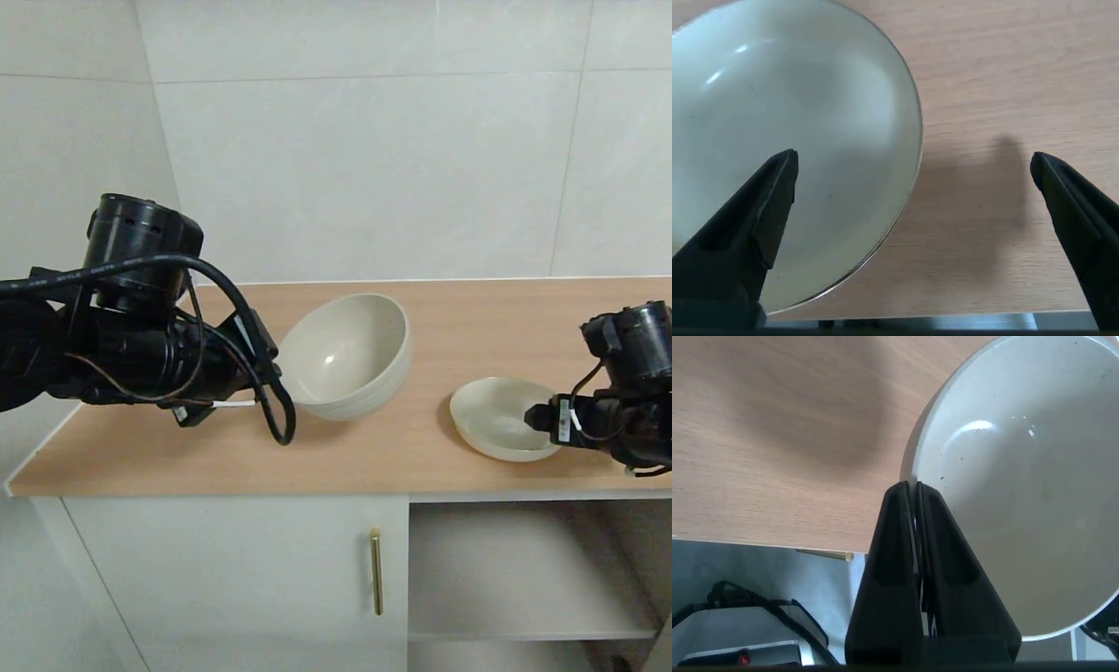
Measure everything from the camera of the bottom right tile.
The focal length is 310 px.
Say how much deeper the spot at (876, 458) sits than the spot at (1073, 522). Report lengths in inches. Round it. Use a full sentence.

The depth offset of the spot at (876, 458) relative to the spot at (1073, 522) is 2 in.

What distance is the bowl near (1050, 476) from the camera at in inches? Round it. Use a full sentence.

The photo places the bowl near (1050, 476) at a depth of 8 in.

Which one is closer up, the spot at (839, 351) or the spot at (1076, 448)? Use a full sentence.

In this photo, of the spot at (839, 351) and the spot at (1076, 448), the one closer to the camera is the spot at (1076, 448).

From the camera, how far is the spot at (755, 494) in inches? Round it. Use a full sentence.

The spot at (755, 494) has a depth from the camera of 7 in.

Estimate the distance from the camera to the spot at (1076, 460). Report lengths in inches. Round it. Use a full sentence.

Seen from the camera, the spot at (1076, 460) lies at a depth of 7 in.

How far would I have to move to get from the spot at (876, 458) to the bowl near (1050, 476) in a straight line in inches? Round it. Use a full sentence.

The segment joining the spot at (876, 458) and the bowl near (1050, 476) has a length of 5 in.

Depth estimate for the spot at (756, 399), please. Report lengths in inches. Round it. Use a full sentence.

Measured from the camera, the spot at (756, 399) is 7 in away.

